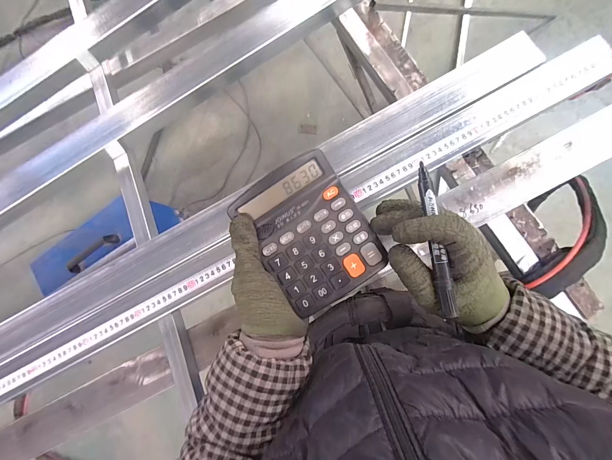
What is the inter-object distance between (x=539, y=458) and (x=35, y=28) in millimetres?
2592

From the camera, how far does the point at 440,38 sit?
1374mm

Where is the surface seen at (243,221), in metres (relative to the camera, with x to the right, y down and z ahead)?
(-0.062, -0.009, 0.291)

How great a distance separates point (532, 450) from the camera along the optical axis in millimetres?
167

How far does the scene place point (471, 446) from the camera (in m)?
0.17

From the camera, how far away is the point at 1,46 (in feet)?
5.29

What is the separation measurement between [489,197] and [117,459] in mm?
1839

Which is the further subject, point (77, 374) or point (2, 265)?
point (2, 265)

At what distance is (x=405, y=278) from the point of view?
275 millimetres

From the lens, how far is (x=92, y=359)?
1.35m

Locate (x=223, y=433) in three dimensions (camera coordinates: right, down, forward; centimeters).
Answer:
(-7.6, 18.7, 26.8)

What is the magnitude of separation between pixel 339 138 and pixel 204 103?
4.084 feet

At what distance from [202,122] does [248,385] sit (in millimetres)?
1439

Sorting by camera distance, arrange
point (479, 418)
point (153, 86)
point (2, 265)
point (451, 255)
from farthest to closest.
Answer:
point (2, 265), point (153, 86), point (451, 255), point (479, 418)

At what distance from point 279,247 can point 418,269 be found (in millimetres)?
138

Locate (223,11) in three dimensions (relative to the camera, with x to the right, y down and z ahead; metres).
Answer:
(-0.183, -0.483, 0.644)

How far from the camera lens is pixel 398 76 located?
2.014ft

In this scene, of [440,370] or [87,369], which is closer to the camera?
[440,370]

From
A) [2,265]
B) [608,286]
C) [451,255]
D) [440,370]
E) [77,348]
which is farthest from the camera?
[2,265]

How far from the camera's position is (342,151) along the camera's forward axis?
46.2cm

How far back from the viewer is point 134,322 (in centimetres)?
46.5

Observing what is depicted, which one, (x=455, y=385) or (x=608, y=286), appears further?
(x=608, y=286)

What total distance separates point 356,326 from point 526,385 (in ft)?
0.74
